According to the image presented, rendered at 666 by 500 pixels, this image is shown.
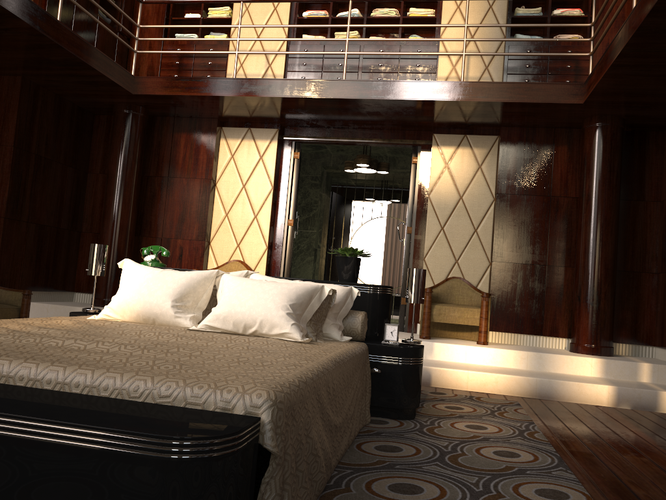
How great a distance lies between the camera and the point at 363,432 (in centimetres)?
251

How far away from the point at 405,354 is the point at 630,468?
105 cm

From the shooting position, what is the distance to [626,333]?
15.9 feet

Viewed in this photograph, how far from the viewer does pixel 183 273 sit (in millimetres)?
2646

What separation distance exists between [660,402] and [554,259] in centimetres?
156

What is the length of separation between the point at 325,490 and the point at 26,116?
4589mm

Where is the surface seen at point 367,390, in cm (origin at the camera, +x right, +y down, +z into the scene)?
(16, 65, 268)

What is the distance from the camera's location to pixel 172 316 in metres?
2.53

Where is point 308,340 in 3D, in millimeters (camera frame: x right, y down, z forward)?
(-100, 373, 2373)

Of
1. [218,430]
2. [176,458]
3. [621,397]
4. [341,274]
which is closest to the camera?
[176,458]

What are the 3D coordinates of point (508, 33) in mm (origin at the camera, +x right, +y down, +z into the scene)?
(1663, -2044, 5452)

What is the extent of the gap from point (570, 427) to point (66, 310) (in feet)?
13.7

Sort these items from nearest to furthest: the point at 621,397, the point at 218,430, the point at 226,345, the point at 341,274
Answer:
the point at 218,430
the point at 226,345
the point at 341,274
the point at 621,397

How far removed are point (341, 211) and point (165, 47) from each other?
2.84 meters

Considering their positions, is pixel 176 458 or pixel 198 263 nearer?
pixel 176 458

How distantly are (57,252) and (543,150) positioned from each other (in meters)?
4.60

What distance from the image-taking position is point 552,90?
4496mm

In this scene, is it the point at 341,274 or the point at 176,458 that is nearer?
the point at 176,458

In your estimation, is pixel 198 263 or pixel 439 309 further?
pixel 198 263

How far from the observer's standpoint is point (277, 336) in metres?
2.45

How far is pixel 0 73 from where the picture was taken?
489 centimetres

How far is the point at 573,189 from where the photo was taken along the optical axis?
5021 mm

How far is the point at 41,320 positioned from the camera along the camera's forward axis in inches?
92.3
